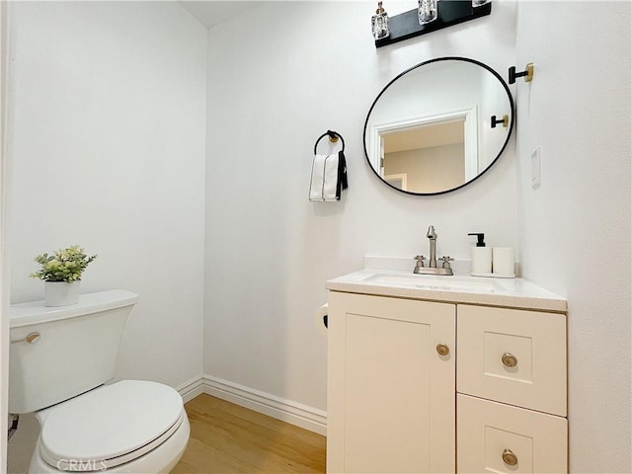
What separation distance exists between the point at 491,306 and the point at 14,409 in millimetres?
1580

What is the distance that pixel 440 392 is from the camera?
2.86 feet

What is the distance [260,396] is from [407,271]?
3.89 feet

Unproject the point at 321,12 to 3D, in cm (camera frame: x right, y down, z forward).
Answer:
(3, -127, 169)

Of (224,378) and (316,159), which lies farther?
(224,378)

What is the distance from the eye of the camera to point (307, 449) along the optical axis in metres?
1.48

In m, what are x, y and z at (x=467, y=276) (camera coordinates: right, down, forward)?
(0.65, 0.17, 1.28)

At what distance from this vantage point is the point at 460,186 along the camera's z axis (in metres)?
1.34

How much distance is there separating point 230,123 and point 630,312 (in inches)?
80.3

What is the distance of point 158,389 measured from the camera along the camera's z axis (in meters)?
1.15

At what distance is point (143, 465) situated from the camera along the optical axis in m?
0.86

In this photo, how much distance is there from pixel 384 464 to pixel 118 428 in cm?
85

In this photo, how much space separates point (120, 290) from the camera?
1455 millimetres

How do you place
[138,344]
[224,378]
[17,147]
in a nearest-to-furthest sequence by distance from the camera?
[17,147], [138,344], [224,378]

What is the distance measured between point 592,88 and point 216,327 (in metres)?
2.07

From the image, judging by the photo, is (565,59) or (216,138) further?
(216,138)

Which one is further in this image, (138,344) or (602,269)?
(138,344)

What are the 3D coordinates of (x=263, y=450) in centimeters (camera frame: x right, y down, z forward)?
(-26, 106, 147)

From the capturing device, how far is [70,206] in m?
1.37

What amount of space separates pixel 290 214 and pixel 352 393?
1.02 m

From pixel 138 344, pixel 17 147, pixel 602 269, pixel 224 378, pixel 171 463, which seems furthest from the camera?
pixel 224 378

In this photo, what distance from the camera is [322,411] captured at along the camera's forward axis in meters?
1.60

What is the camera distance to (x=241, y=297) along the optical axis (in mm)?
1904
